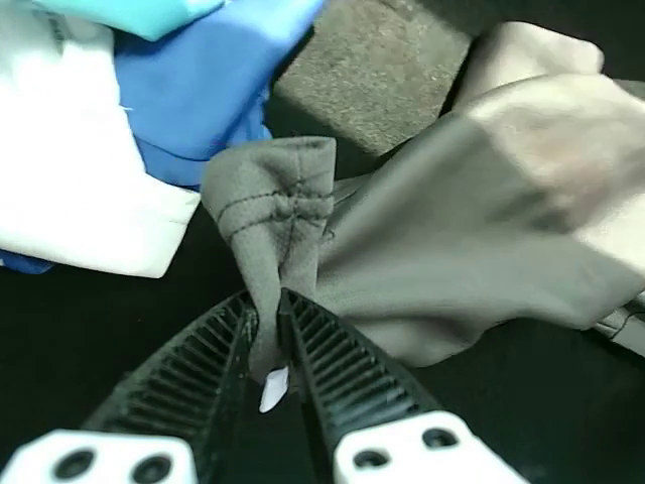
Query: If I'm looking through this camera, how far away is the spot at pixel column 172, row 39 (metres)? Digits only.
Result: 0.182
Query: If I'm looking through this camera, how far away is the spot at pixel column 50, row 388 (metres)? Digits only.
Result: 0.260
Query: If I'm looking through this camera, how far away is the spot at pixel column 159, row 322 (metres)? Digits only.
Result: 0.259
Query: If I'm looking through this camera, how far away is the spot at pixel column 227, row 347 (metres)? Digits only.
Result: 0.109
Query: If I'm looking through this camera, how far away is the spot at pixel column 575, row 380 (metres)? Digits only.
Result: 0.314
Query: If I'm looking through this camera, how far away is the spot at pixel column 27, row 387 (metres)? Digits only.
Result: 0.258
